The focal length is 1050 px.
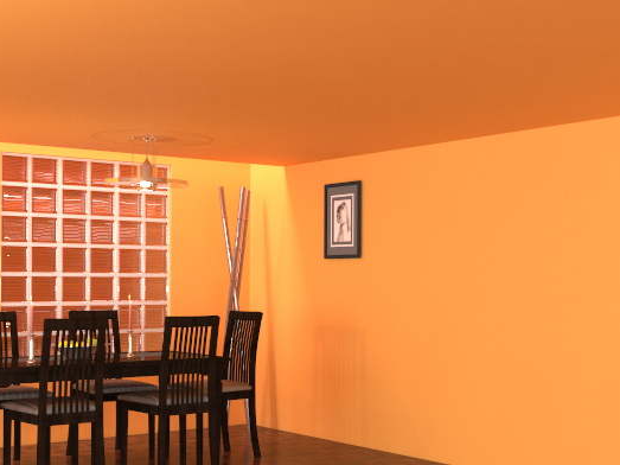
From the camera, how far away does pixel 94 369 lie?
5096 mm

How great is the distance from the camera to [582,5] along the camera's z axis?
9.21 ft

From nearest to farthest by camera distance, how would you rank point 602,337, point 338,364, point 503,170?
point 602,337 < point 503,170 < point 338,364

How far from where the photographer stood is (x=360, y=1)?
9.30ft

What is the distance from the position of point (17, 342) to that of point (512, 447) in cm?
269

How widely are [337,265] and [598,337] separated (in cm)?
207

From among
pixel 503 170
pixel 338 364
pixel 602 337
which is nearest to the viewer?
pixel 602 337

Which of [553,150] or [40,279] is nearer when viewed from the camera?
[553,150]

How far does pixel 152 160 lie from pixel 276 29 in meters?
3.80

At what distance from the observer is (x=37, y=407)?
4.77 meters

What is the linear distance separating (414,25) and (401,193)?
2853 millimetres

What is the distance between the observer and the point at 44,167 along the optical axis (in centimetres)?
648

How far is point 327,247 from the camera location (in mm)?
6443

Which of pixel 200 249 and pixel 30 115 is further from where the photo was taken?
pixel 200 249

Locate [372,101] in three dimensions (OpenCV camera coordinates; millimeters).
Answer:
(262, -542, 4377)

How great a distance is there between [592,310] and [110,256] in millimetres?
3207

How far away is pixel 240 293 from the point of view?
718 centimetres

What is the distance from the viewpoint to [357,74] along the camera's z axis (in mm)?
3813

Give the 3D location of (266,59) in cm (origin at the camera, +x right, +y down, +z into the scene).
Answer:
(-14, -58, 360)

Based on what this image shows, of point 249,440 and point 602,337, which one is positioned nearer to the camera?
point 602,337

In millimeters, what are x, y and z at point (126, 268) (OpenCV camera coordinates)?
(-1147, 231, 6743)

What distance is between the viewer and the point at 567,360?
4832mm

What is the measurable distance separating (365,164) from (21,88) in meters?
2.42
